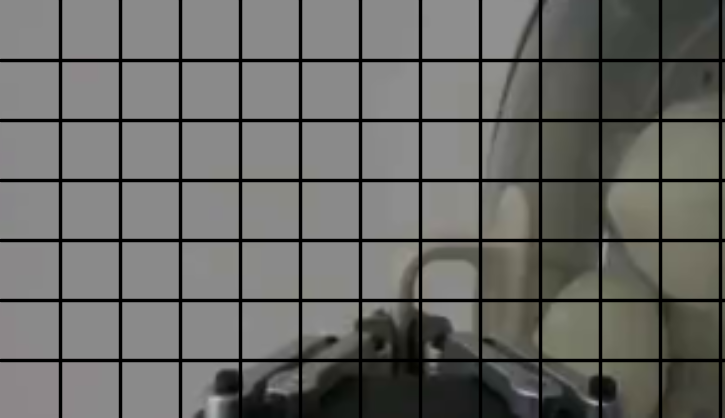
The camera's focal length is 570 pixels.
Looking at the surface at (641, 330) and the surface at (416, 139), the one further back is the surface at (416, 139).
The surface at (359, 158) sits 49.6 cm from the camera.
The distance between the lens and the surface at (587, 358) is 26.1 cm.
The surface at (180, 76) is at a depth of 48.1 cm.
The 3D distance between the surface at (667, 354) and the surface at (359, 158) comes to 29.7 cm.
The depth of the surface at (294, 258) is 50.0 cm.
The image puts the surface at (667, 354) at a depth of 26.0 cm.
